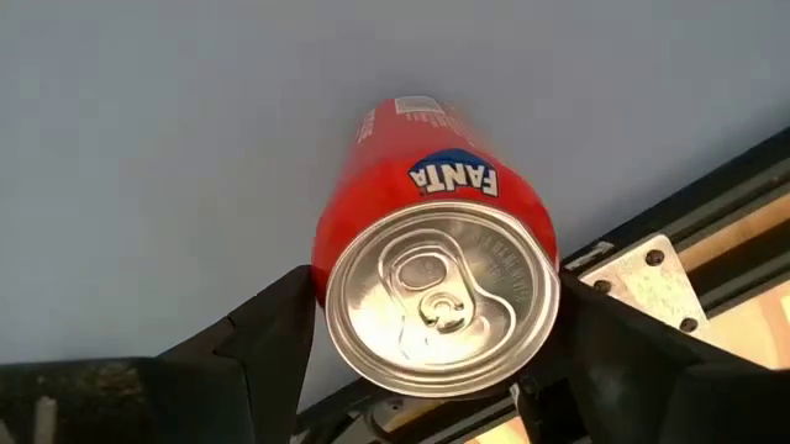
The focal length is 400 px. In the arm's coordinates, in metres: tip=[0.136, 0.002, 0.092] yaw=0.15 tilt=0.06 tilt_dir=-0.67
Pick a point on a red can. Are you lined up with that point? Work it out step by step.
Red can: at (435, 264)
Where the gripper would land: (438, 291)
Gap right in the picture ≈ -0.005 m
Gap up in the picture ≈ 0.021 m
Picture right, in the arm's axes = (cos(yaw), sin(yaw)) = (cos(0.15), sin(0.15)) = (0.989, 0.149)
Picture up, in the arm's axes = (-sin(yaw), cos(yaw)) = (-0.149, 0.989)
Move = gap right × picture right + gap up × picture up = -0.005 × (0.989, 0.149) + 0.021 × (-0.149, 0.989) = (-0.008, 0.020) m
Goal = tip + move = (0.136, 0.002) + (-0.008, 0.020) = (0.128, 0.022) m
Distance to move = √((-0.008)² + 0.020²) = 0.022 m
Lined up (within 0.02 m)? 0.022 ≥ 0.02, so no
